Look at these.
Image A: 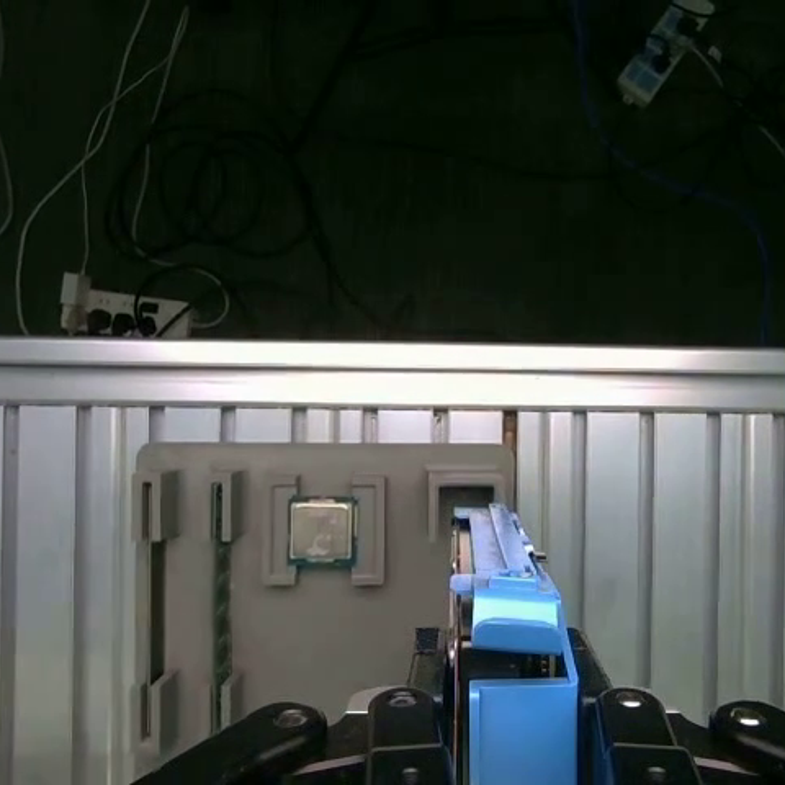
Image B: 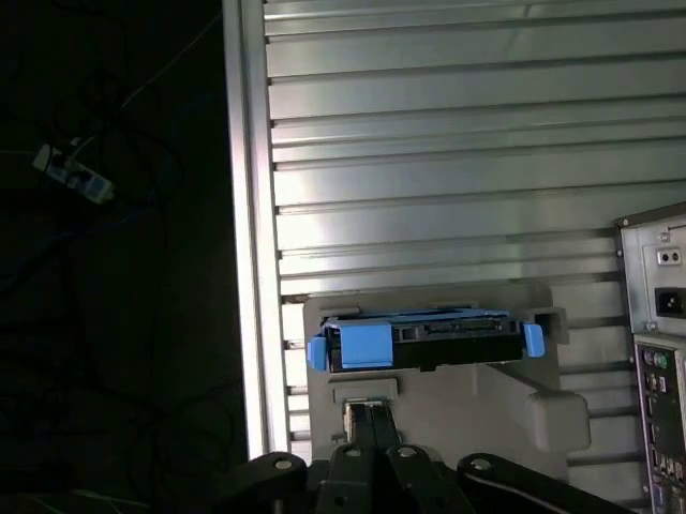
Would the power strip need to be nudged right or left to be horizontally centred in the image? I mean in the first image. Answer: left
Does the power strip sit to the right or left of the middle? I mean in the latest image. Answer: left
